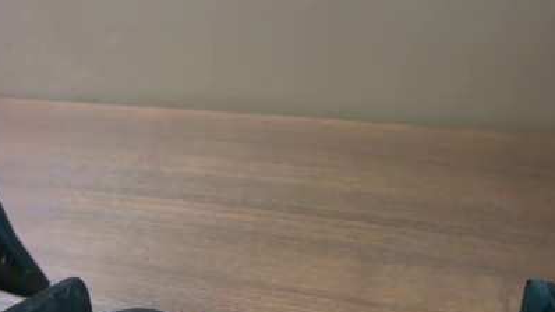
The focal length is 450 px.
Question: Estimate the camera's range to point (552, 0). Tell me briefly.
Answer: Point (552, 0) sits about 501 millimeters away.

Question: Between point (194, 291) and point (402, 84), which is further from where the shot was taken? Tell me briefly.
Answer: That would be point (402, 84).

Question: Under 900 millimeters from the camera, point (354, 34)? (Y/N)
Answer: Y

